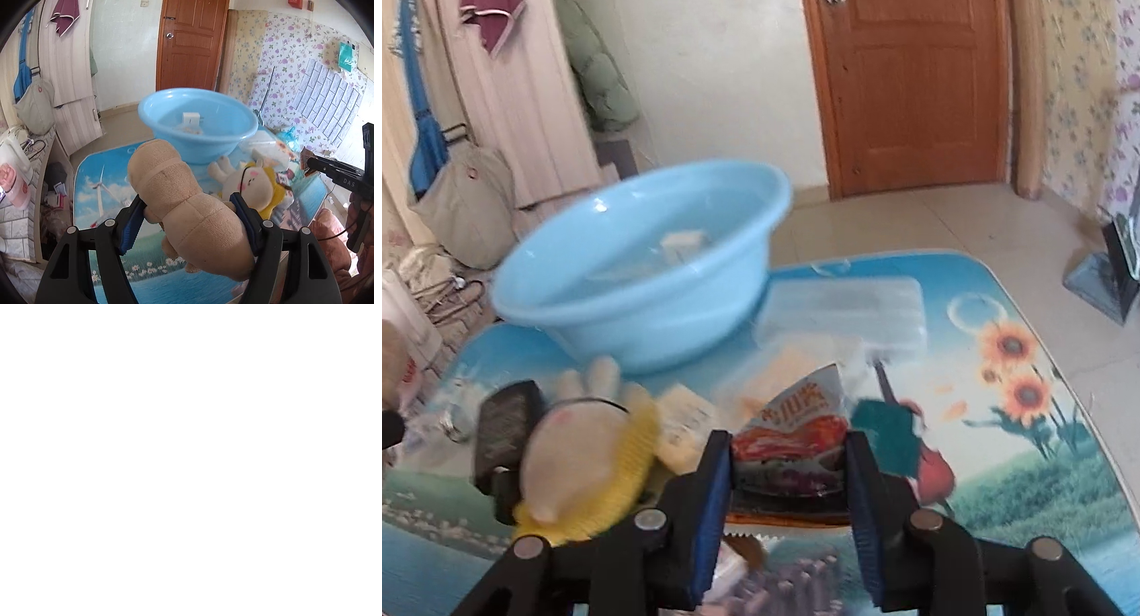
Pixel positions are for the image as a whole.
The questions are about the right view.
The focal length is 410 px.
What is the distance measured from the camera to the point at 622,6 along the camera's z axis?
1175 millimetres

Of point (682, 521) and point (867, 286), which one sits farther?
point (867, 286)

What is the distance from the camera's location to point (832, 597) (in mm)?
149

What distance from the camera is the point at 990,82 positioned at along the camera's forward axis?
4.546 ft

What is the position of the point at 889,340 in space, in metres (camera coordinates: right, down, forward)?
(0.080, 0.020, 0.248)

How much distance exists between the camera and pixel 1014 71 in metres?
1.306

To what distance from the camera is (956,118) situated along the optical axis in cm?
149.7

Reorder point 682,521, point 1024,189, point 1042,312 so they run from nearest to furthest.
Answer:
point 682,521 < point 1042,312 < point 1024,189

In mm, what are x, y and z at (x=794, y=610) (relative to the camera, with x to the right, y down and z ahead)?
(13, 134, 148)

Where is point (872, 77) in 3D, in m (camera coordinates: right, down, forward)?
(0.420, -0.920, 1.405)

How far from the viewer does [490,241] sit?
856 millimetres

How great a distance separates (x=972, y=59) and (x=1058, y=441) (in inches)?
69.12

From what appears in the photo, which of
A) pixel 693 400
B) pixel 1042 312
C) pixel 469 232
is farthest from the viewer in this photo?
pixel 1042 312

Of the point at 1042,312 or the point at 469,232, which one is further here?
the point at 1042,312

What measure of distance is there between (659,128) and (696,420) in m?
1.547

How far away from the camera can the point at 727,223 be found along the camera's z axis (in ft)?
1.254

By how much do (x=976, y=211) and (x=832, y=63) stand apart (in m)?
0.820

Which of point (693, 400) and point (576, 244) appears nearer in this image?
point (693, 400)

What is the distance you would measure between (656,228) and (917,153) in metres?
1.530

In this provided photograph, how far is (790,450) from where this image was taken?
10.9cm

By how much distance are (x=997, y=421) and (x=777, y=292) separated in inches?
6.81

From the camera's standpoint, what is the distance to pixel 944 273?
329 mm

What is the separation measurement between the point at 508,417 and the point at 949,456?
0.964 feet
